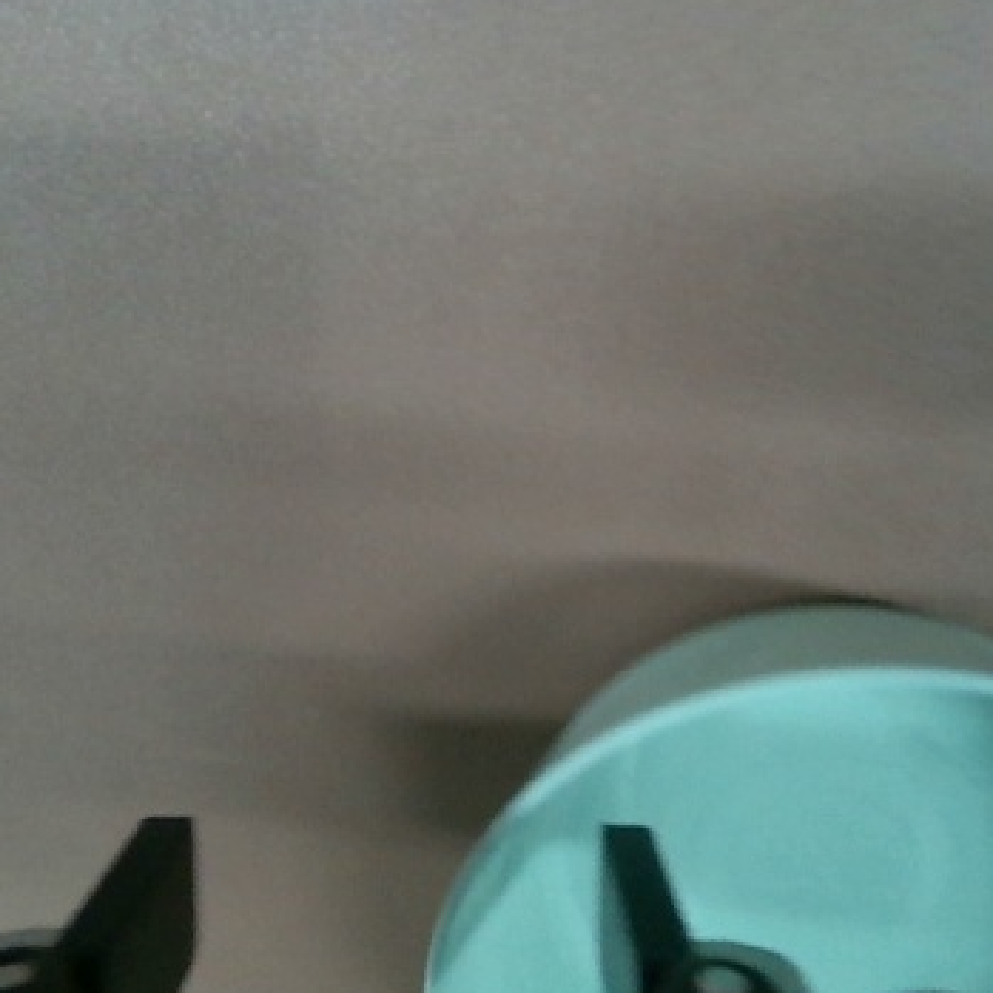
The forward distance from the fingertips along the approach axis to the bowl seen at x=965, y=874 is 0.7 inches.
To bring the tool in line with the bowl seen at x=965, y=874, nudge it right.
